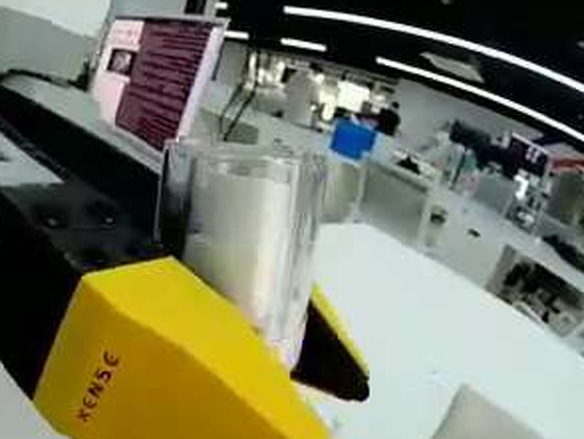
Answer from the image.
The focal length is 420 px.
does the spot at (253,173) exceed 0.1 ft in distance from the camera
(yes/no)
yes
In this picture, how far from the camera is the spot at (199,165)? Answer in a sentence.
It's about 0.2 ft away.
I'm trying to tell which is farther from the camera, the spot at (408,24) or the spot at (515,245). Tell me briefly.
The spot at (408,24).
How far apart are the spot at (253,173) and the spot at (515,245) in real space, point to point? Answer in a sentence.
It's about 8.2 ft.
